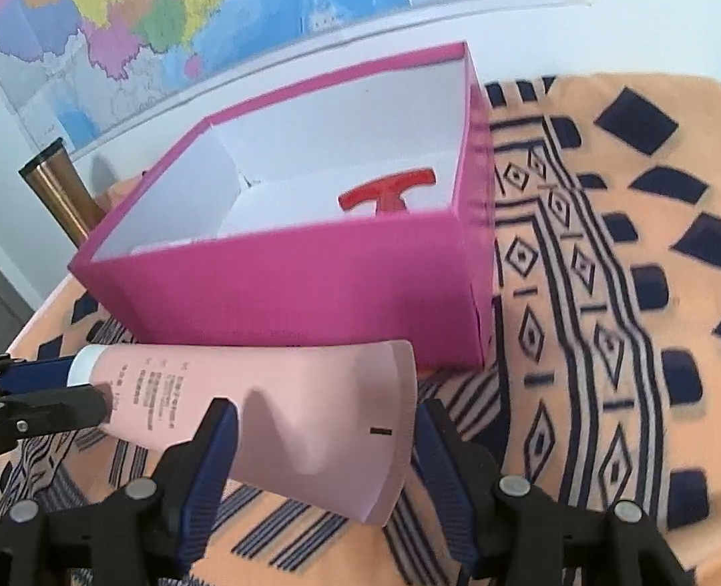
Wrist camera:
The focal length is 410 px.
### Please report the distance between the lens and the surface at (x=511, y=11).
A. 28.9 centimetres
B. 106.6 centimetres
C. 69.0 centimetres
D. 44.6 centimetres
A.

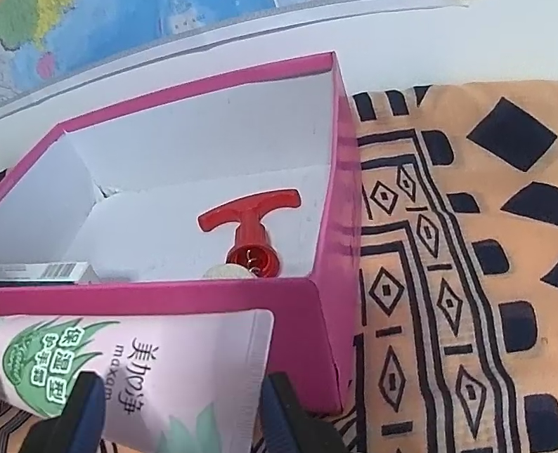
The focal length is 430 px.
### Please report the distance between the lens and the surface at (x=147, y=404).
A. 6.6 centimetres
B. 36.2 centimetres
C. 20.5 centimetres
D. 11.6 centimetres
D.

